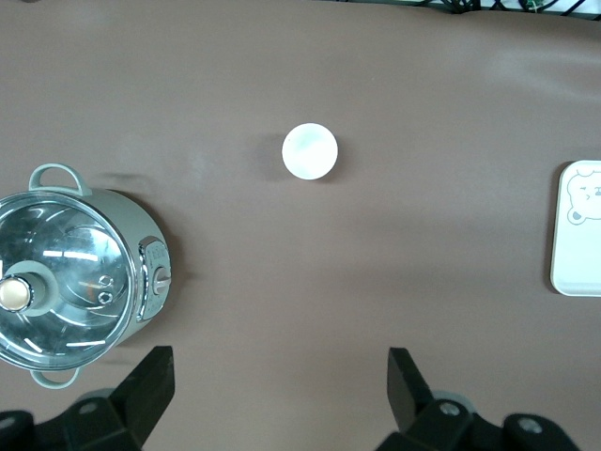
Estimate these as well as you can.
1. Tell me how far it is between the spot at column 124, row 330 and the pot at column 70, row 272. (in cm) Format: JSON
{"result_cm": 14.3}
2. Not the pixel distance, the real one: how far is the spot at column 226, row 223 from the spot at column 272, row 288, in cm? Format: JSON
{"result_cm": 13.3}
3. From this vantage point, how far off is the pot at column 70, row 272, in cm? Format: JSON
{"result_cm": 54.9}
